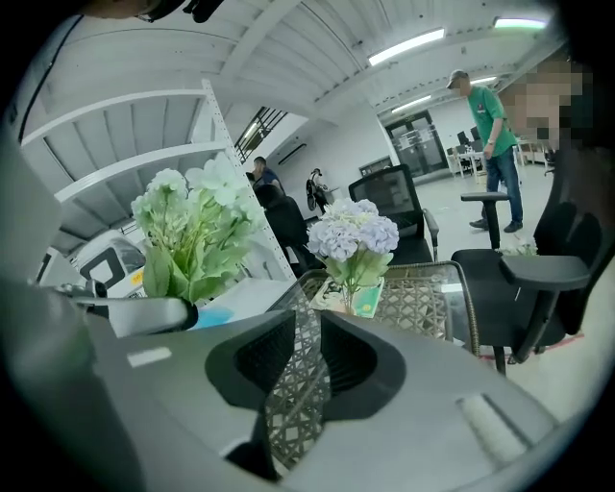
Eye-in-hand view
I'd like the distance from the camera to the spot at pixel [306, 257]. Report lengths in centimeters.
117.1

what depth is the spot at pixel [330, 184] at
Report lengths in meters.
3.926

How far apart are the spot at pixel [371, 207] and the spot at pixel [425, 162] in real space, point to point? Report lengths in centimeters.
521.2

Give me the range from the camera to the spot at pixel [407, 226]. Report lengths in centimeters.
88.5

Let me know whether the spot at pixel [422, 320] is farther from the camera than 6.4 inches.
Yep

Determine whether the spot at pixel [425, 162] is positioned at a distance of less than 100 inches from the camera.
Nope

